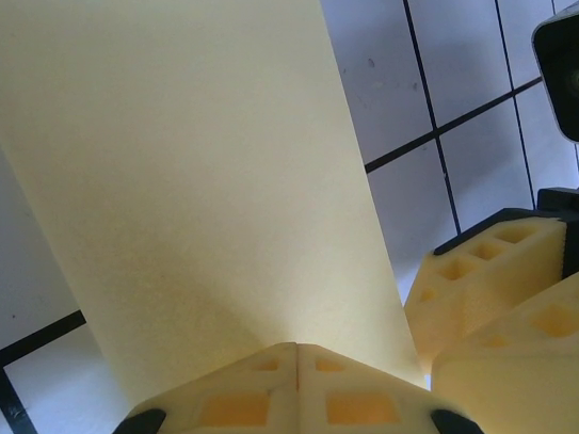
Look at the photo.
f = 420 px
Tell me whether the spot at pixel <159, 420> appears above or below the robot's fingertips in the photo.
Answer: Below.
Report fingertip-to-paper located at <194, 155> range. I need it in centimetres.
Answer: 6.3 cm.
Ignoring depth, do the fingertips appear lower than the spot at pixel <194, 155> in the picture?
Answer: Yes.
